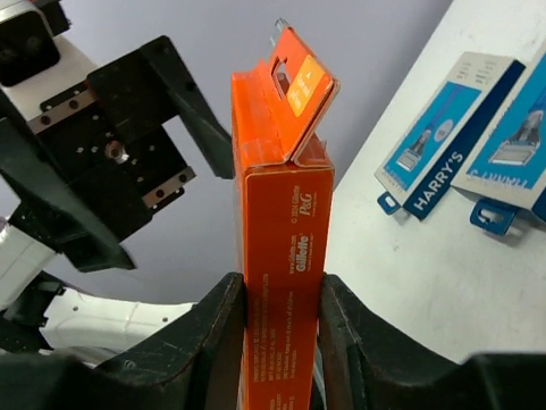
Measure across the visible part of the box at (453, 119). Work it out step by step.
Actual size ≈ 20.6 cm
Edges: (388, 212), (499, 57)
Size in the image = sqrt((499 - 388)^2 + (212 - 57)^2) = 191 px
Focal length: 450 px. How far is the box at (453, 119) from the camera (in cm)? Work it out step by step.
Distance = focal length * actual size / size in the image = 450 * 20.6 / 191 = 48.5 cm
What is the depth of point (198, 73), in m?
0.753
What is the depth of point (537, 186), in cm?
33.5
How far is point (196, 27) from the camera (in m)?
0.733
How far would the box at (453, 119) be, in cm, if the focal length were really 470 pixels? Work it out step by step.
Distance = focal length * actual size / size in the image = 470 * 20.6 / 191 = 50.7 cm
